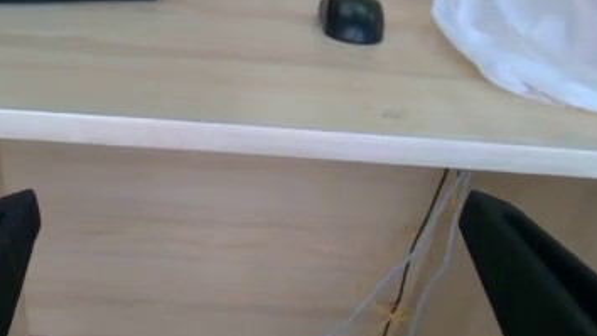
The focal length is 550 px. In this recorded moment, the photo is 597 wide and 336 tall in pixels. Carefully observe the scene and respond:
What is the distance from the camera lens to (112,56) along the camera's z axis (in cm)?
39.4

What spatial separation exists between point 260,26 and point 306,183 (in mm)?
441

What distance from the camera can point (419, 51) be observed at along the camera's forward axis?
0.492 m

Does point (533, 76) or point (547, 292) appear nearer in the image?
point (547, 292)

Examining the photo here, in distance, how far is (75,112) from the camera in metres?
0.309

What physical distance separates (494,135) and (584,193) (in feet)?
1.202

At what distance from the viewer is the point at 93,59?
38.4cm

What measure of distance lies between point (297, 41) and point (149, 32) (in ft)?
0.399

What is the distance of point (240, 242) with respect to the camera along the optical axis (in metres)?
0.955

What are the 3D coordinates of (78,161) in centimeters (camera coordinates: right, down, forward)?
(-34.6, -1.2, 83.2)

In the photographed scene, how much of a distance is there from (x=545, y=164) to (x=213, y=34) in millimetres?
262

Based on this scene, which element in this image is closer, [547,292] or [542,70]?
[547,292]

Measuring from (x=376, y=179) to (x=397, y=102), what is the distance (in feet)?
1.753

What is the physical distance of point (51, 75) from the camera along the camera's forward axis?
1.159ft

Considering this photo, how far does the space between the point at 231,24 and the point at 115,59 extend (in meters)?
0.134

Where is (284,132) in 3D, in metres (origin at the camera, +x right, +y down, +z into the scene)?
(-0.010, -0.020, 0.333)

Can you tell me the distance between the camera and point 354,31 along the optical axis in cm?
48.9

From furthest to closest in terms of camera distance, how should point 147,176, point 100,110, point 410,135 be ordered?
point 147,176 > point 410,135 > point 100,110

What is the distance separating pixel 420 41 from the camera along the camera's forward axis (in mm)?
515

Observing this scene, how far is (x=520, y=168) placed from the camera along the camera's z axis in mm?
371

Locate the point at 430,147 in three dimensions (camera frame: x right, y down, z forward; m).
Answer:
(0.078, -0.011, 0.353)

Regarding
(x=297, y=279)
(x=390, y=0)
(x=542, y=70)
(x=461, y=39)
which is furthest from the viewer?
(x=297, y=279)

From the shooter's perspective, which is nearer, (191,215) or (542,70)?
(542,70)
